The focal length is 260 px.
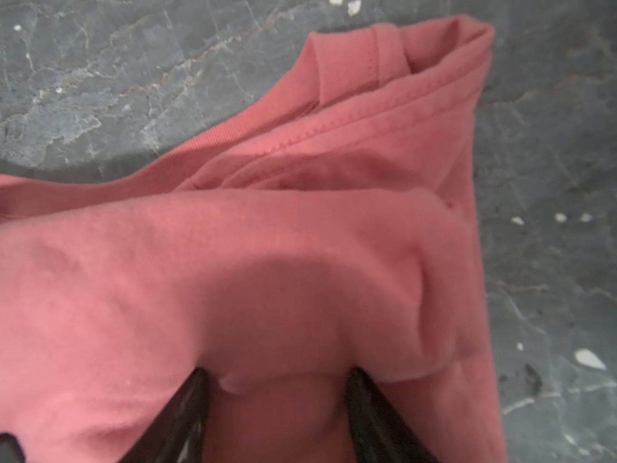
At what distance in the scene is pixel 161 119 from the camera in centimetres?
10.6

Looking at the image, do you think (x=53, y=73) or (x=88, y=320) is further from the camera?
(x=53, y=73)

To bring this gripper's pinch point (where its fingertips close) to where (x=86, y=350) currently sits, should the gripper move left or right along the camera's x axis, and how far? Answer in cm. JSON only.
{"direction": "left", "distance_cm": 6.8}

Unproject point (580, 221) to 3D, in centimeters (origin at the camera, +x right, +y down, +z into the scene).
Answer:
(9.3, -0.3, 10.2)

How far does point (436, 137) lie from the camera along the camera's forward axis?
97 millimetres

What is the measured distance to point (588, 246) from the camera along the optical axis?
10.2 cm

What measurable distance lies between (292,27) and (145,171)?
82 mm

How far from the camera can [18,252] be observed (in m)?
0.083

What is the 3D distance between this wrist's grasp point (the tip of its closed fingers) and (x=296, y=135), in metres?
0.084

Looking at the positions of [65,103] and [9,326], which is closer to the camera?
[9,326]

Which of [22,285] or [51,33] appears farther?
[51,33]

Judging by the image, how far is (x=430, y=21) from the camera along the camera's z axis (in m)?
0.099

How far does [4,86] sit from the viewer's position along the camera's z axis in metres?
0.109

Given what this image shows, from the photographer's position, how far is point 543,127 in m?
0.102

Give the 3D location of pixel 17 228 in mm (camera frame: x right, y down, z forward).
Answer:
(-109, -1, 85)

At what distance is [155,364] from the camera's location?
0.089m

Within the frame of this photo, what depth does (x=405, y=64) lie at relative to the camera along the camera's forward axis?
98mm

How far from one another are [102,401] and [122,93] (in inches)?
4.71

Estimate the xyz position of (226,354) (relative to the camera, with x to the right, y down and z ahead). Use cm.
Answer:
(-3.0, 4.1, 9.0)

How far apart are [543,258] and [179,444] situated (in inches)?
5.10

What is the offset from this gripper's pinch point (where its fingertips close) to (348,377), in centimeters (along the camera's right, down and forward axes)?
(2.6, -0.2, 0.0)

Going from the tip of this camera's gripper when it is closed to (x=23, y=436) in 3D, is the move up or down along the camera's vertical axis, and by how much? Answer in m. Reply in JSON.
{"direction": "down", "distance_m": 0.026}

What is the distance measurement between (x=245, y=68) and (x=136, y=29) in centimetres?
5.3

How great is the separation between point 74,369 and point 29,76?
12.8 cm

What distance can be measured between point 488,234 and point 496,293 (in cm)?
2.0
